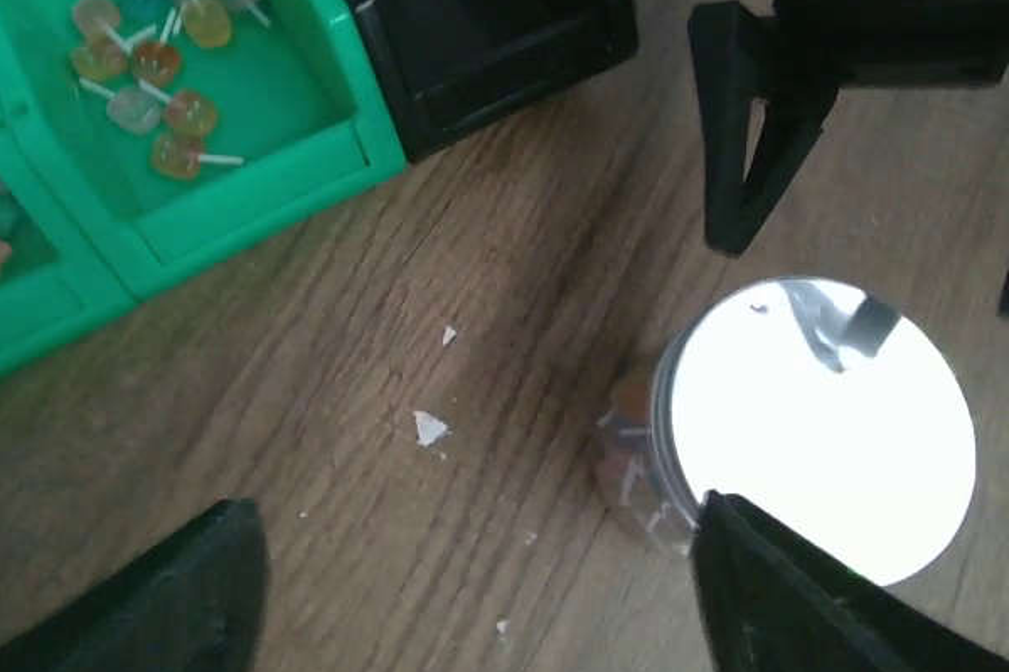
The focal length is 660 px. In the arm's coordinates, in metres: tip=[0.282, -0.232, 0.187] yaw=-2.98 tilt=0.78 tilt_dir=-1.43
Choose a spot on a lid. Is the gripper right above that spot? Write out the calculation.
Lid: pixel (819, 408)
Where the gripper would land: (471, 532)
Offset right in the picture: about 0.094 m
Offset up in the picture: about 0.031 m
Picture right, in the arm's axes = (cos(yaw), sin(yaw)) = (cos(-2.98), sin(-2.98)) = (-0.987, -0.161)
Picture up, in the arm's axes = (-sin(yaw), cos(yaw)) = (0.161, -0.987)
Move = offset right * picture right + offset up * picture up = 0.094 * (-0.987, -0.161) + 0.031 * (0.161, -0.987) = (-0.088, -0.046) m
New position = tip + move = (0.282, -0.232) + (-0.088, -0.046) = (0.194, -0.278) m
Distance to move = sqrt((-0.088)^2 + (-0.046)^2) = 0.099 m
Lined up (within 0.02 m)? 0.099 >= 0.02, so no
